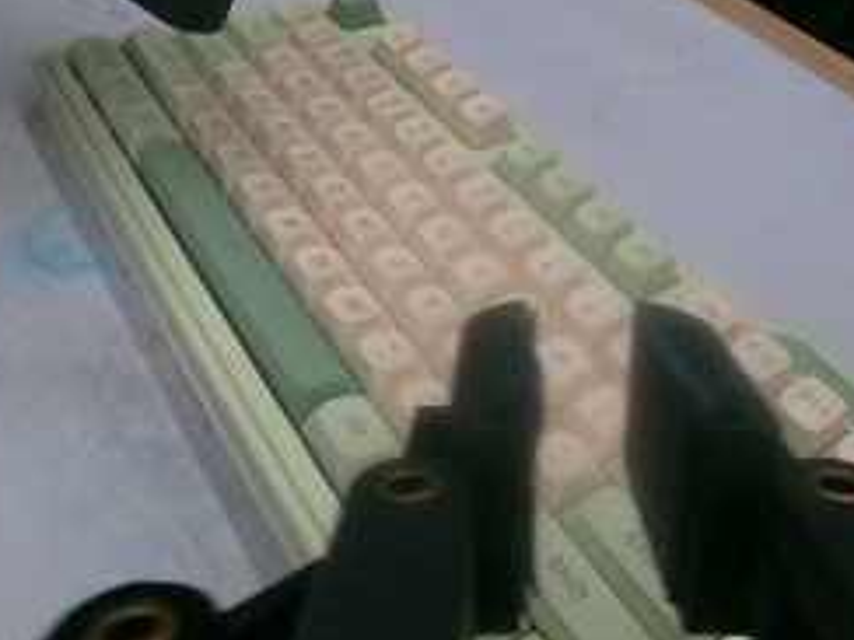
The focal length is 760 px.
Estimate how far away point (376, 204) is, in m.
0.238
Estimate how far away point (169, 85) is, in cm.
25.9
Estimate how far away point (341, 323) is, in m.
0.197
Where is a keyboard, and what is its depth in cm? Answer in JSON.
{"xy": [337, 197], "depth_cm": 23.1}
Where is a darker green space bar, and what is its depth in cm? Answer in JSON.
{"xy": [306, 375], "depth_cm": 18.5}
